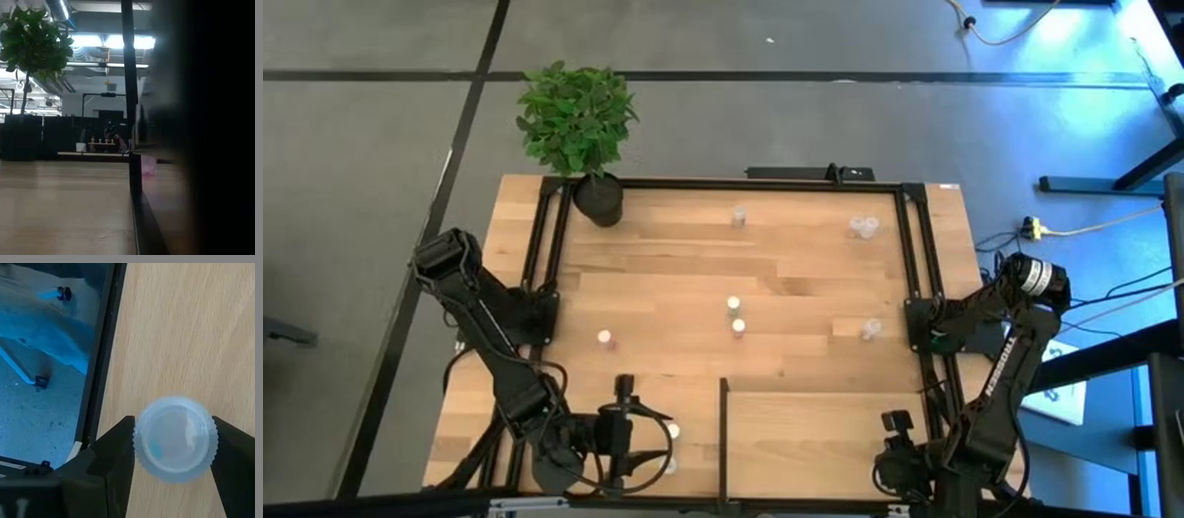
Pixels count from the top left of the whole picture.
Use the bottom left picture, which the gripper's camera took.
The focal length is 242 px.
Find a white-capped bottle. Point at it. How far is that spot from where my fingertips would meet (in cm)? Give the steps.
Where the fingertips would meet: pixel (176, 426), depth: about 10.9 cm
White-capped bottle: pixel (174, 439), depth: about 8.7 cm
Forward = object depth - fingertip depth = 8.7 - 10.9 = -2.2 cm
Right of the fingertips: about -0.3 cm
Down from the fingertips: about 0.1 cm
Distance = sqrt(forward^2 + right^2 + down^2) = sqrt((-2.2)^2 + (-0.3)^2 + 0.1^2) = 2.2 cm
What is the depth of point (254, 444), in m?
0.077
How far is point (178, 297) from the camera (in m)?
0.155
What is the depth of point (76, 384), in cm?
104.2
